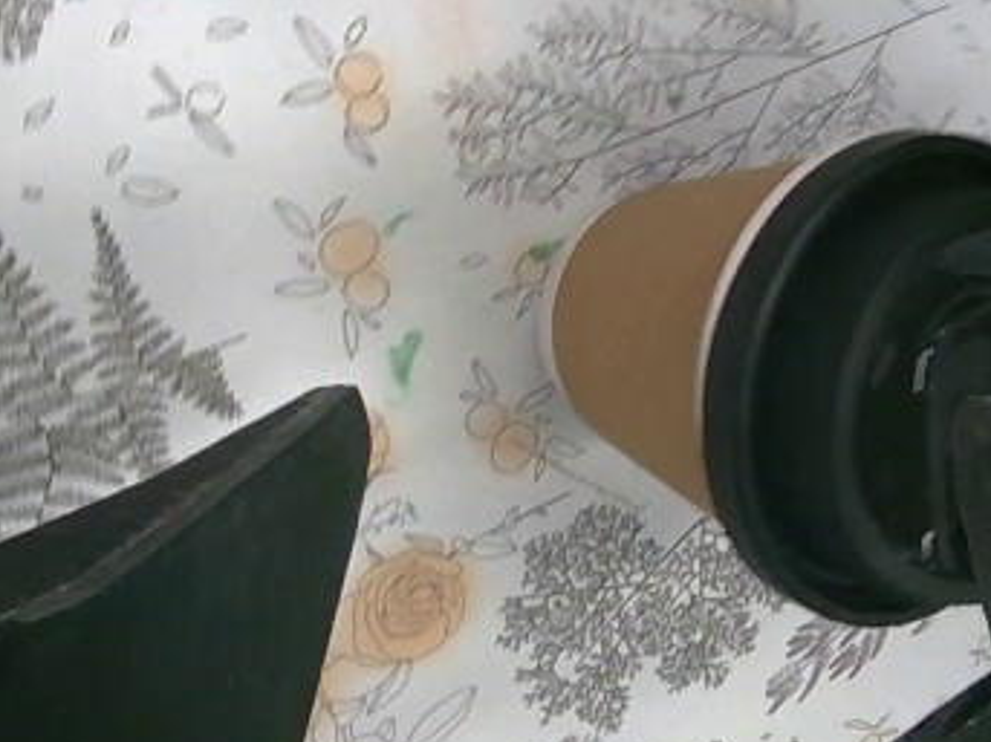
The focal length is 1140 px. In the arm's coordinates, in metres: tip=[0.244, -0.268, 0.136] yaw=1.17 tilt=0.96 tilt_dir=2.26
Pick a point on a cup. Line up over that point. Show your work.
Cup: pixel (778, 333)
Spot straight below the gripper: (370, 339)
Gap right in the image ≈ 0.033 m
Gap up in the image ≈ 0.009 m
Image right, in the arm's axes = (cos(yaw), sin(yaw)) = (cos(1.17), sin(1.17)) = (0.390, 0.921)
Image up, in the arm's axes = (-sin(yaw), cos(yaw)) = (-0.921, 0.390)
Move = gap right × image right + gap up × image up = 0.033 × (0.390, 0.921) + 0.009 × (-0.921, 0.390) = (0.005, 0.034) m
New position = tip + move = (0.244, -0.268) + (0.005, 0.034) = (0.249, -0.234) m
Length of the move = √(0.005² + 0.034²) = 0.034 m
Lined up before moving (within 0.02 m)? 0.034 ≥ 0.02, so no
